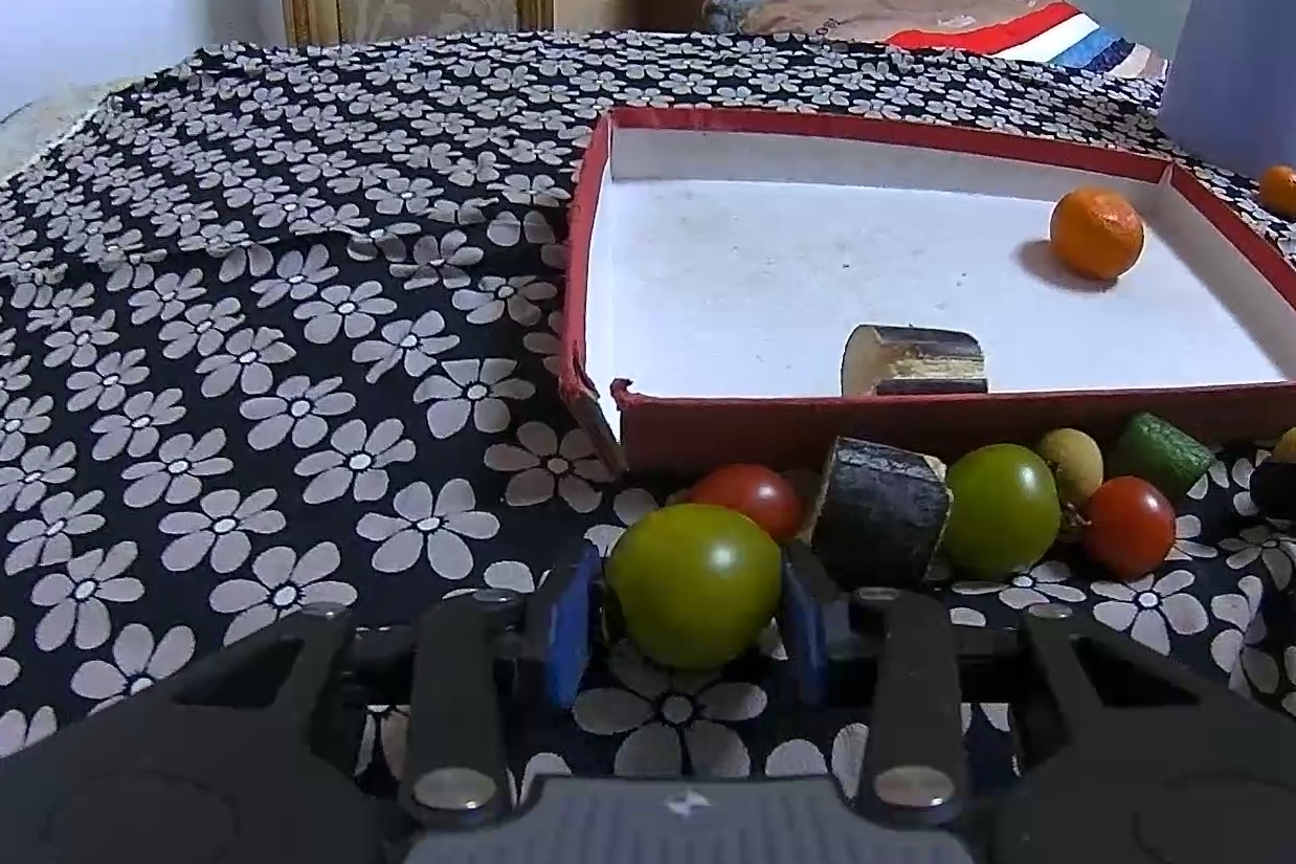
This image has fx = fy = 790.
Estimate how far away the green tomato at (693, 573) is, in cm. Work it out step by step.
Physical size ≈ 3.0 cm
Endpoints: (693, 504), (693, 668)
Size in pixels = 668 - 504 = 164 px
Distance from the camera = focal length × physical size / size in pixels = 790 × 3.0 / 164 = 14.5 cm
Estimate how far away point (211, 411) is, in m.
0.225
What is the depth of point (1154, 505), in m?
0.185
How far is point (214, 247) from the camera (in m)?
0.295
